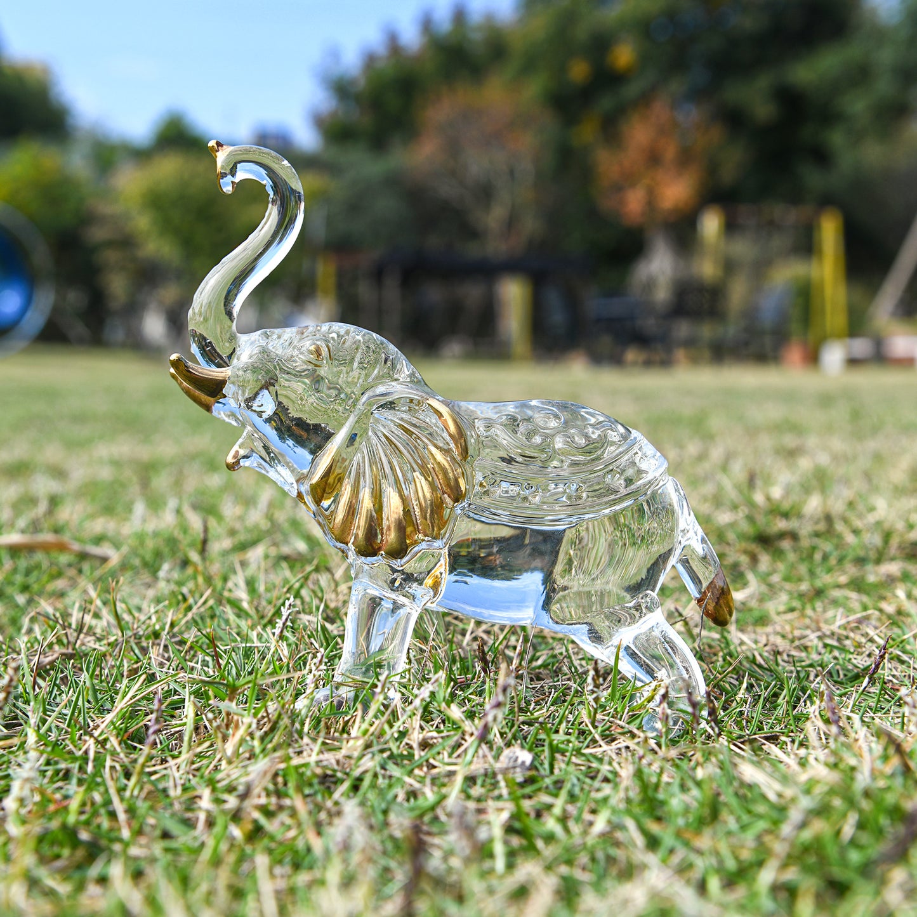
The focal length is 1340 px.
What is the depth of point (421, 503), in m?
0.28
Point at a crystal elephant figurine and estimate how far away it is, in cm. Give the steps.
Location: (445, 480)
Edge pixels: (193, 302), (702, 678)
Apparent span = √((702 − 193)² + (678 − 302)²) = 633 px
Real span ≈ 13.5 cm
Distance from the camera = focal length × real span / apparent span = 1340 × 13.5 / 633 = 28.6 cm
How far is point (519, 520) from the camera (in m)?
0.29
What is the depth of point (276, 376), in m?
0.28
